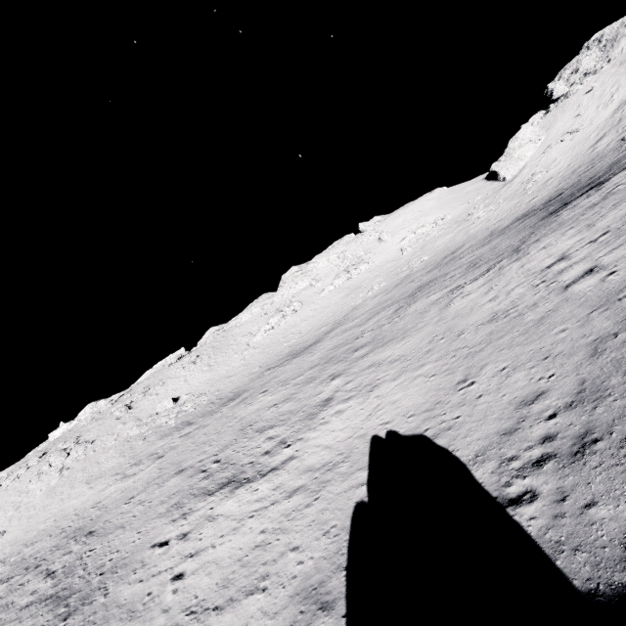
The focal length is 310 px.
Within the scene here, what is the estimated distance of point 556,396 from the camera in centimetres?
1009

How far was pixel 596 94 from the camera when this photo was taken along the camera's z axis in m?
48.8

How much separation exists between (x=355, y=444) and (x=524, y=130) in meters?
72.8

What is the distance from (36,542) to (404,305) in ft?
127

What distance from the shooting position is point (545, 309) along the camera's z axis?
14422 millimetres

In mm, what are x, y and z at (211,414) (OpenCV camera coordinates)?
(-11391, 11391, 35219)

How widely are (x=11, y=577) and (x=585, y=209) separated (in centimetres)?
4690

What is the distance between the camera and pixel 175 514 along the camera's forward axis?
18.2m

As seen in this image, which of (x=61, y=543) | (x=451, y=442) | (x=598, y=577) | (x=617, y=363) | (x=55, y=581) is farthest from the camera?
(x=61, y=543)

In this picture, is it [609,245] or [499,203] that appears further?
[499,203]

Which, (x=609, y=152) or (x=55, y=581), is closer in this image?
(x=55, y=581)

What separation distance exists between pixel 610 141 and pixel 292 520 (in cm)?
5498

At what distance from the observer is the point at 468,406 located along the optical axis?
12.5m

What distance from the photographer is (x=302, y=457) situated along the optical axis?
17000 millimetres

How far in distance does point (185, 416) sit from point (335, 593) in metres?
35.8

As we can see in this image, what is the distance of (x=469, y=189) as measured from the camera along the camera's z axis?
65.5m

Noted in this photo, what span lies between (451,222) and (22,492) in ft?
242

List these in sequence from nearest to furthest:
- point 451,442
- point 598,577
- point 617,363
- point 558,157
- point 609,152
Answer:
1. point 598,577
2. point 617,363
3. point 451,442
4. point 609,152
5. point 558,157

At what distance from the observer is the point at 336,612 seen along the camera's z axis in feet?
27.2

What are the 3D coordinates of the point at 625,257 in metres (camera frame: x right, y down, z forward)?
(13.23, -2.34, 13.25)

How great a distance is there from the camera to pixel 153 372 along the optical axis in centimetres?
6644

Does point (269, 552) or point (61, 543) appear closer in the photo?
point (269, 552)

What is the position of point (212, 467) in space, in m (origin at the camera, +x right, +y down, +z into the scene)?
(-6.87, 10.56, 21.45)
